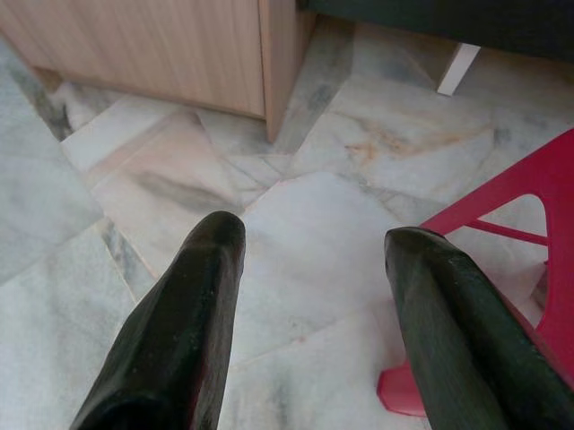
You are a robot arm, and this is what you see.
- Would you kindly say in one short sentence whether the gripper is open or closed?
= The gripper is open.
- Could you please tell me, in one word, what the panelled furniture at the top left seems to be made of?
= Wood
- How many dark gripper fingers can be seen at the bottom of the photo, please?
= Two fingers
- Of the spot at [224, 177] and the spot at [148, 30], which has the smaller depth?
= spot at [148, 30]
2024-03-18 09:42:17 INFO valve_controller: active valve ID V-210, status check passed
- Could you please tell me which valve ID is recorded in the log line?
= V-210
